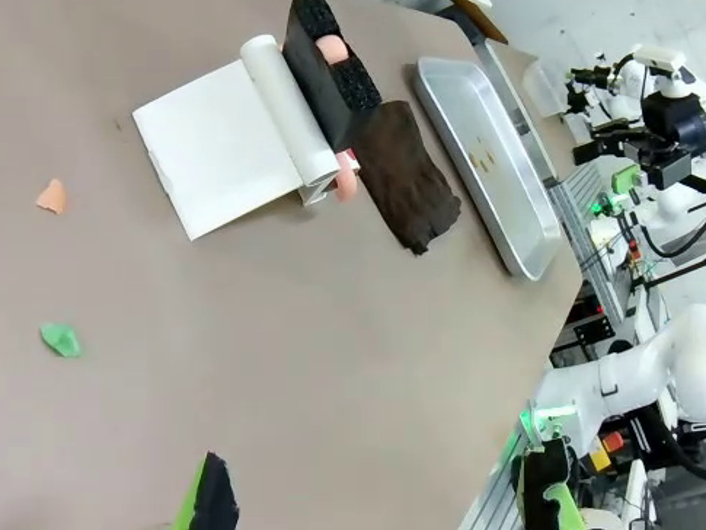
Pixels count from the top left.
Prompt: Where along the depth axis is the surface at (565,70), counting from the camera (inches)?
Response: approximately 123.3 inches

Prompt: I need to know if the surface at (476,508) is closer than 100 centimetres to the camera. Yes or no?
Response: yes

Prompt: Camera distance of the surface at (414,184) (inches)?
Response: approximately 23.0 inches

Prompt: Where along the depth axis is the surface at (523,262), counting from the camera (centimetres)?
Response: approximately 78.0 centimetres

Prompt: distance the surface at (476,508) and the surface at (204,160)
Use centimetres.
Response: approximately 66.1 centimetres

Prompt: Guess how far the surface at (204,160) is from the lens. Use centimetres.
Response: approximately 34.2 centimetres

